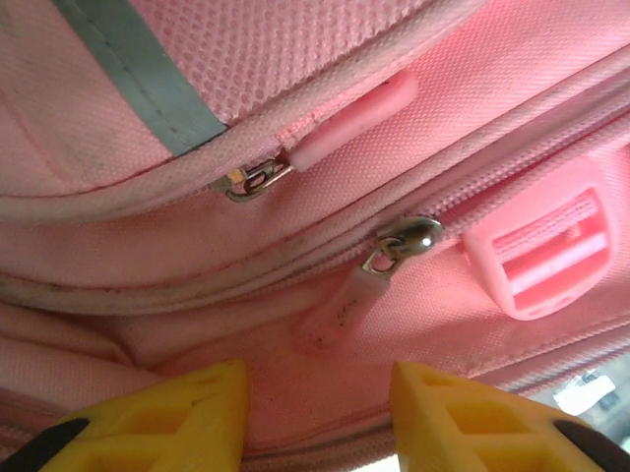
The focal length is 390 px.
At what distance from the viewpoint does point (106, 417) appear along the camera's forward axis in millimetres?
65

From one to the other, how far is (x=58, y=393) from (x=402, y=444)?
0.246 feet

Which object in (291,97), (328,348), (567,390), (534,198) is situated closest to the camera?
(291,97)

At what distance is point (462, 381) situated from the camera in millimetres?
79

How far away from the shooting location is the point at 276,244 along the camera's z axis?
3.53 inches

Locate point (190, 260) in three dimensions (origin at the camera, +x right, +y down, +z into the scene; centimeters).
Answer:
(-2.8, 0.5, 9.0)

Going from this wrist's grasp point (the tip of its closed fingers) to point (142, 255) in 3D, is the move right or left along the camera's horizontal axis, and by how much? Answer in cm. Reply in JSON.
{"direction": "left", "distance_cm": 4.0}

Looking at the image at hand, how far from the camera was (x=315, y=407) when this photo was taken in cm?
10.9

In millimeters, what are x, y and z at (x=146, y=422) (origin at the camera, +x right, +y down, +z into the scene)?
(-30, 33, 70)

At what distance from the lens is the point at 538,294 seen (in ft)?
0.301

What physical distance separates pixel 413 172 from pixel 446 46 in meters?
0.027

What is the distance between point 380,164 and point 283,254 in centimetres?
2.9

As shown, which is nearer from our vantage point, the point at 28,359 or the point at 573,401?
the point at 28,359

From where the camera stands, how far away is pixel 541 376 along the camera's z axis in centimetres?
9.7

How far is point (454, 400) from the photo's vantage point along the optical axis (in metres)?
0.071

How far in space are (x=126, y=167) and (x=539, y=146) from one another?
8.4 cm

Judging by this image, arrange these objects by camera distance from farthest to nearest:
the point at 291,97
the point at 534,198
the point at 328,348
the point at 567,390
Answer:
the point at 567,390, the point at 328,348, the point at 534,198, the point at 291,97

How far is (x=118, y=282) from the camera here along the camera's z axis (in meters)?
0.091

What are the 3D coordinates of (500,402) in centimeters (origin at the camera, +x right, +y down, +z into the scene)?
(3.4, 3.0, 7.1)

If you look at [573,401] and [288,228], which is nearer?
[288,228]

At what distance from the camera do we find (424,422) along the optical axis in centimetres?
6.8

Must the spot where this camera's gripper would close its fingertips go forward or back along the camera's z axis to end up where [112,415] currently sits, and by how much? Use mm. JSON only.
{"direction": "back", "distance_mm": 28}

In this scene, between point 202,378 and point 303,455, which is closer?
point 202,378

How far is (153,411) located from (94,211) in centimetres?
3.8

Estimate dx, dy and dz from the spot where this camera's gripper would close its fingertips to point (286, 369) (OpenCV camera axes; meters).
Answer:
(-0.009, 0.004, 0.019)

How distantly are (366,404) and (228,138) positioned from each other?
8.2 centimetres

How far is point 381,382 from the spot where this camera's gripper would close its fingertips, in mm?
26
